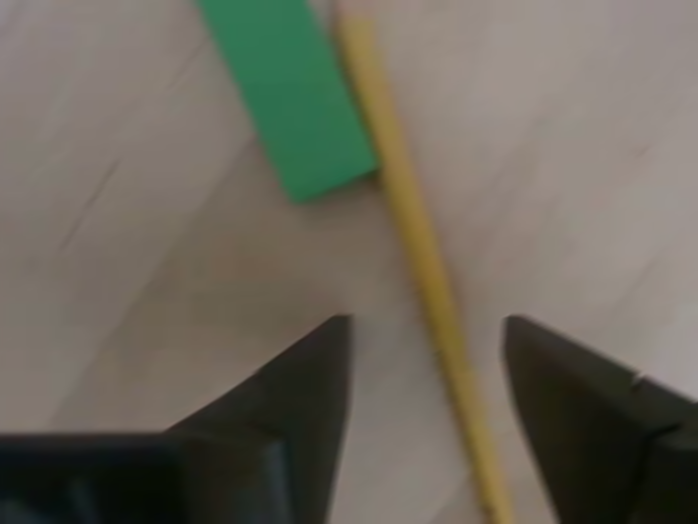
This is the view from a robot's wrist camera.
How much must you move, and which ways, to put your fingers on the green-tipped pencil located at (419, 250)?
left 0.0 in / up 0.8 in / forward 0.1 in
